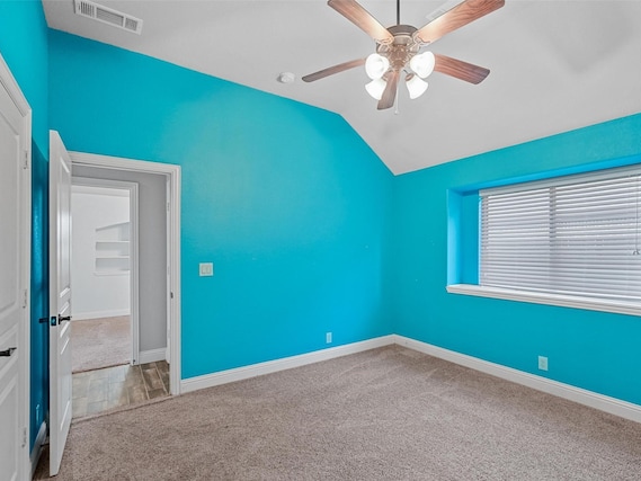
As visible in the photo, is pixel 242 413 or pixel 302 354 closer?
pixel 242 413

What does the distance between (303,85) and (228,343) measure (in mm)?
2696

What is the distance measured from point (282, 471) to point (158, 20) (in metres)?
3.21

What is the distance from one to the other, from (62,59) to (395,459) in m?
3.77

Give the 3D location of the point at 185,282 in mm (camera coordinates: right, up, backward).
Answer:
(-1236, -383, -3221)

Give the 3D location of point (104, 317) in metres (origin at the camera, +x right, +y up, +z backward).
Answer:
(-4.17, -1.48, -6.84)

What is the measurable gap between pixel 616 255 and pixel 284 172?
320 centimetres

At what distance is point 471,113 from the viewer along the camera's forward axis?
3.28 m

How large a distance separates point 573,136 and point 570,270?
4.06 feet

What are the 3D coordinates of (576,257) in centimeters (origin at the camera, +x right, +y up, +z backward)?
(241, -16, -316)

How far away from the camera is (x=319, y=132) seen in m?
4.06

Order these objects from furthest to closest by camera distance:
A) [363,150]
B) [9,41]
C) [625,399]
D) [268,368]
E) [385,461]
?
[363,150]
[268,368]
[625,399]
[385,461]
[9,41]

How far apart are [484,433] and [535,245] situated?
2001mm

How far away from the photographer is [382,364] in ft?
12.8

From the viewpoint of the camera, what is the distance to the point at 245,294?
11.6ft

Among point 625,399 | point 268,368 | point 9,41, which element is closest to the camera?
point 9,41

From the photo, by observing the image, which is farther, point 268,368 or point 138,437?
point 268,368

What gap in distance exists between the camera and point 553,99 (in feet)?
9.08

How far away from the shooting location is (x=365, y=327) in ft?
14.6

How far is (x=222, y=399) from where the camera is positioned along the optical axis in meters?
3.07

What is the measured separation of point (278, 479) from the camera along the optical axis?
6.71 feet

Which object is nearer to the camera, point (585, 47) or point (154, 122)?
point (585, 47)

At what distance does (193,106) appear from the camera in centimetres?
327
